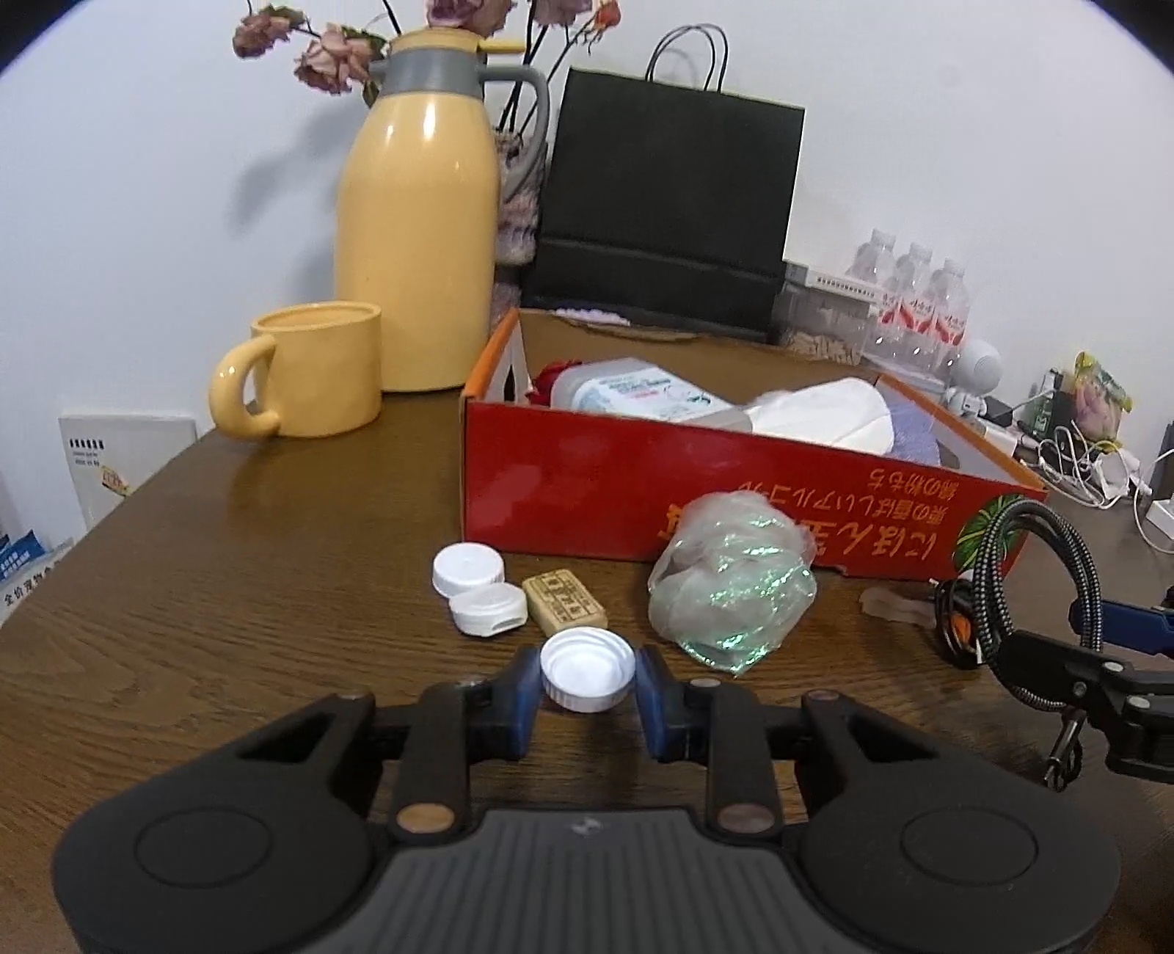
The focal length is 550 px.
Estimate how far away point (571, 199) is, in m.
0.48
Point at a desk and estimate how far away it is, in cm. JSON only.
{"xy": [221, 602], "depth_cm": 18.8}
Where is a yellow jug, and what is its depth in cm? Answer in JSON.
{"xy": [419, 243], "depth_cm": 35.2}
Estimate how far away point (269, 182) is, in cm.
52.5
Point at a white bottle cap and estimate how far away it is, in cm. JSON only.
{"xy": [588, 670], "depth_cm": 16.2}
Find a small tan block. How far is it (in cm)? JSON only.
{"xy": [566, 602], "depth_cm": 20.1}
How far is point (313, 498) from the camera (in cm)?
26.3
